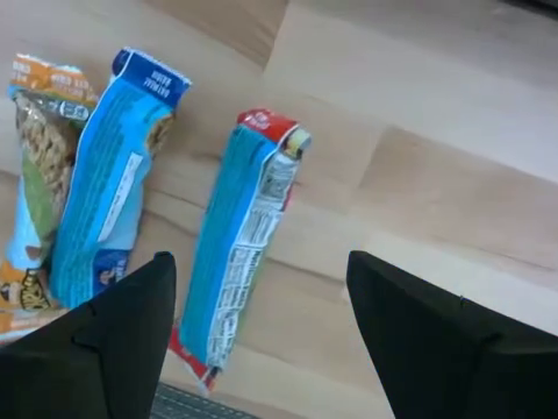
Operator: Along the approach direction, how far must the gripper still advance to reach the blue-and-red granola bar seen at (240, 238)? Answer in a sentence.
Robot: The approach depth from the fingertips to the blue-and-red granola bar seen at (240, 238) is about 0.045 m.
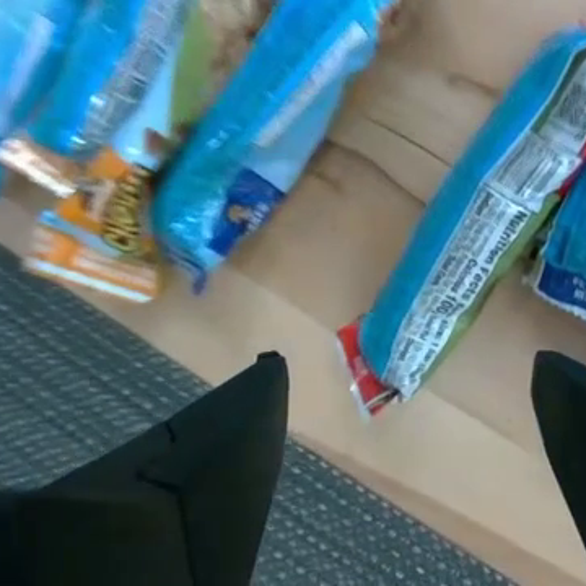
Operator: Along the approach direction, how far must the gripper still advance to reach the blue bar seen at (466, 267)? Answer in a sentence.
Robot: The approach depth from the fingertips to the blue bar seen at (466, 267) is about 0.048 m.
